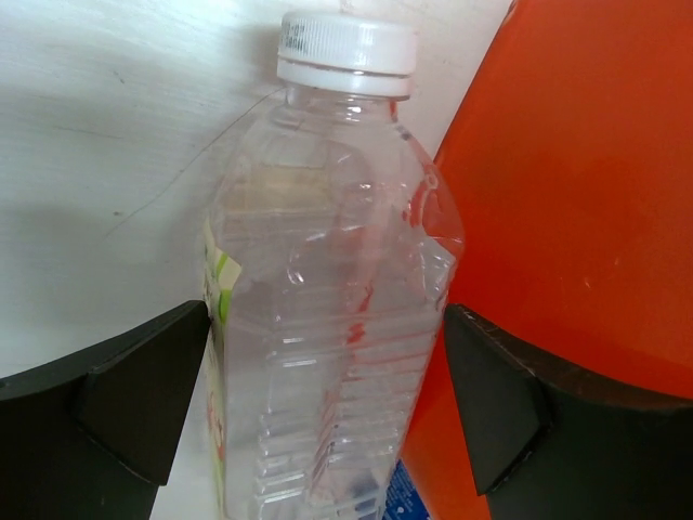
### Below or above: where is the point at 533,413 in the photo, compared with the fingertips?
The point at 533,413 appears below the fingertips in the photo.

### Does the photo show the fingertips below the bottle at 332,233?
Yes.

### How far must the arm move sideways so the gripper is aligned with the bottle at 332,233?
The left/right gap between the gripper fingers and the bottle at 332,233 measures 0.4 cm right.

